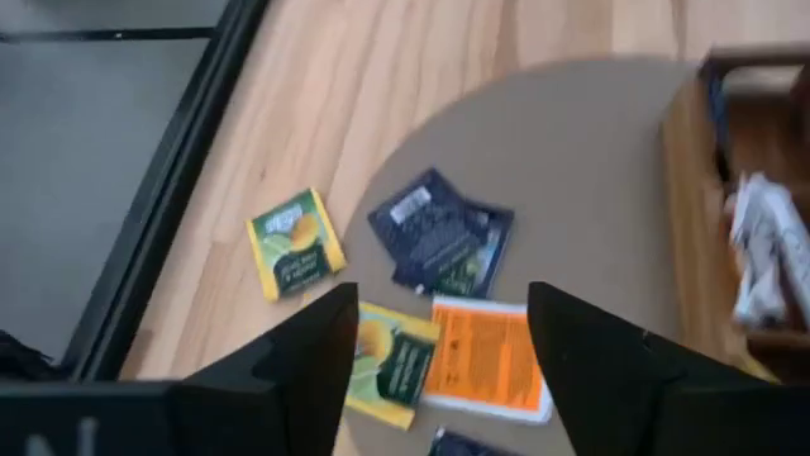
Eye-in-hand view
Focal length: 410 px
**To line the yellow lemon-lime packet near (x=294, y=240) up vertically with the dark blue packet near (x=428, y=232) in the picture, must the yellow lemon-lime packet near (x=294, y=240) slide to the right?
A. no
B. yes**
B.

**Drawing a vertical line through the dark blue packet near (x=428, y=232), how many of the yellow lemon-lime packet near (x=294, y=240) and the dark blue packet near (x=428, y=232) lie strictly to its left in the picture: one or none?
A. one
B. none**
A.

